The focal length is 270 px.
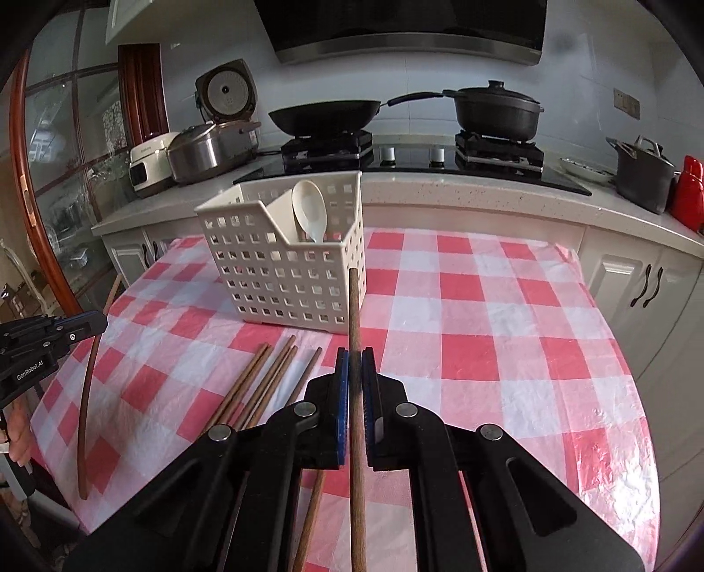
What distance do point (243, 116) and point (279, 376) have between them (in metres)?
1.04

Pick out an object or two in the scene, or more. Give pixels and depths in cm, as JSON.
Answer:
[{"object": "white spoon", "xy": [310, 211], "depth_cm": 27.9}, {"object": "basket", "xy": [282, 273], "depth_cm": 25.0}]

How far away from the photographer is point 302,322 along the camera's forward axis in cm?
28.4

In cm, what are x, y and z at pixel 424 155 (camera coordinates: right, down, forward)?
(17.9, -34.2, 60.9)

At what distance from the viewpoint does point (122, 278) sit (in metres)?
0.84

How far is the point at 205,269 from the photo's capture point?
0.43 meters

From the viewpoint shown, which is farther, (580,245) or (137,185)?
(137,185)

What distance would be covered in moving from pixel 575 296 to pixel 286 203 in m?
0.39

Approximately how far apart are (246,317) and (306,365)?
0.343 ft

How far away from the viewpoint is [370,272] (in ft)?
1.23

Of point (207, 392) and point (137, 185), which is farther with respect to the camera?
point (137, 185)

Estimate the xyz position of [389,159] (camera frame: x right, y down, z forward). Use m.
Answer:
(0.072, -0.264, 0.498)

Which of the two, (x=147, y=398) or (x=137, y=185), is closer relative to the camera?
(x=147, y=398)

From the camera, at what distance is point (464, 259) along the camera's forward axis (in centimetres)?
38.1

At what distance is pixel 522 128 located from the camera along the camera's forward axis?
0.46 m

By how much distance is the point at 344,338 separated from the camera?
0.28 metres

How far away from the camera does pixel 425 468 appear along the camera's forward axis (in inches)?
2.15

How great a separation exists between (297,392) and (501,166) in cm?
61.0
